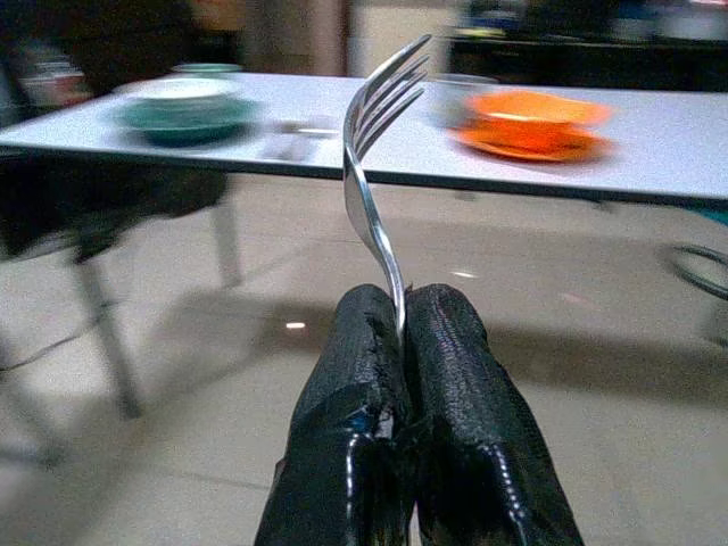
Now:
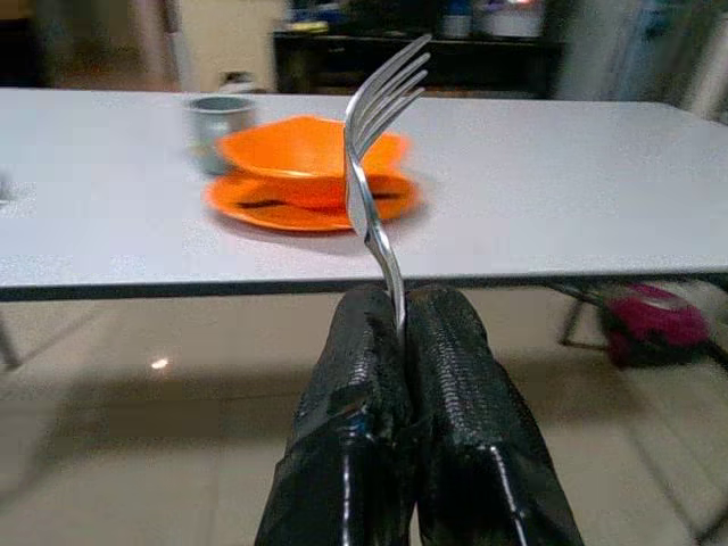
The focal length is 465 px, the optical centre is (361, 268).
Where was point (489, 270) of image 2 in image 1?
[672, 192]
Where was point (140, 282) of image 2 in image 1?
[435, 174]
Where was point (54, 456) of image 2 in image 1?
[268, 346]
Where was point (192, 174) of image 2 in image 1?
[437, 126]
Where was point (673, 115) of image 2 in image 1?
out of view
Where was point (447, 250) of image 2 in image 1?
[638, 180]
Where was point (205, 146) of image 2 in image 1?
[450, 106]
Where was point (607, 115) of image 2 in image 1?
out of view
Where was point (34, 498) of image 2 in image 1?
[258, 370]
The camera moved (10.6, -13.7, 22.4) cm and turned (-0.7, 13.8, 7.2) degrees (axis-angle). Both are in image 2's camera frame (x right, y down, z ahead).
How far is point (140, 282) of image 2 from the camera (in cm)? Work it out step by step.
Match in image 1: (435, 174)
Lens distortion: small
Corrected for the turn = (435, 174) rotated by (0.7, -13.8, -7.2) degrees = (310, 167)
Shift in x = 310 - 140 = 170 px
Pixels from centre = 310 - 361 = -51 px
Depth = (focal length × move right - pixels from centre × move ahead) / shift = (465 × 10.6 - (-51) × 22.4) / 170 = (4929 - (-1142.4)) / 170 = 6071.4 / 170 = 35.7 cm
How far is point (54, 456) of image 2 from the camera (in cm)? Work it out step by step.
Match in image 1: (268, 346)
Lens distortion: small
Corrected for the turn = (268, 346) rotated by (0.7, -13.8, -7.2) degrees = (155, 365)
Shift in x = 155 - 54 = 101 px
Pixels from centre = 155 - 361 = -206 px
Depth = (focal length × move right - pixels from centre × move ahead) / shift = (465 × 10.6 - (-206) × 22.4) / 101 = (4929 - (-4614.4)) / 101 = 9543.4 / 101 = 94.5 cm
